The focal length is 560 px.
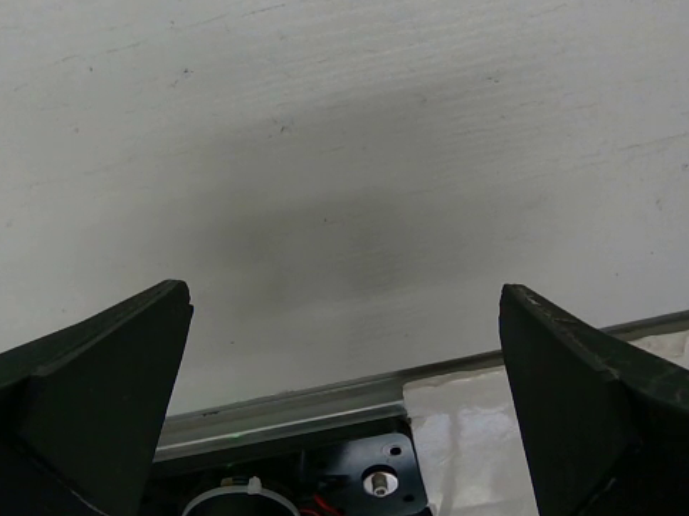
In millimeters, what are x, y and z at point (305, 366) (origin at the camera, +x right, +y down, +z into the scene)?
(-19, 53, 281)

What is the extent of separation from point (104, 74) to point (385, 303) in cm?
15.1

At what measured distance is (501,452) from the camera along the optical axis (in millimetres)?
307

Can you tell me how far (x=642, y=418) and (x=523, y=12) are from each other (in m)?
0.168

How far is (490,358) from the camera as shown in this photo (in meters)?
0.281

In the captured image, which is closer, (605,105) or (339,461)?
(605,105)

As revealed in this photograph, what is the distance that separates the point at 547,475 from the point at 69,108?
0.205 metres

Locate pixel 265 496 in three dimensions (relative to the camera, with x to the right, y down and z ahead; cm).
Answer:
(-4.1, 12.4, 29.5)

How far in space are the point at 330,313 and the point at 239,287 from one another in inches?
1.72

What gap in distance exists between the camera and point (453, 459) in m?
0.309

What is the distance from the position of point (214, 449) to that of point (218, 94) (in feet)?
0.632

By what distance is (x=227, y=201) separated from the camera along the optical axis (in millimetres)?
234

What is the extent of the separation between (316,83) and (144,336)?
12.5 centimetres

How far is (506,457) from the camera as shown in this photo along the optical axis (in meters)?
0.309

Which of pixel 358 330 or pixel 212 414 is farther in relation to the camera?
pixel 212 414

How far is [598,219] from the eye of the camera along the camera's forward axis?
241mm

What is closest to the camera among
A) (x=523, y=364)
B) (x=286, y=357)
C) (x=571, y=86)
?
(x=523, y=364)

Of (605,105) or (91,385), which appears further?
(605,105)

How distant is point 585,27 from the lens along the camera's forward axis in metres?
0.200

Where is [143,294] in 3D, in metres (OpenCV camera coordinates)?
(-0.047, 0.008, 0.131)

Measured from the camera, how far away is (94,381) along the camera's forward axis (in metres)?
0.101

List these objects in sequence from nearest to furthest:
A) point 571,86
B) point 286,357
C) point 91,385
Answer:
point 91,385
point 571,86
point 286,357

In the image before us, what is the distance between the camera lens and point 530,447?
0.403 ft
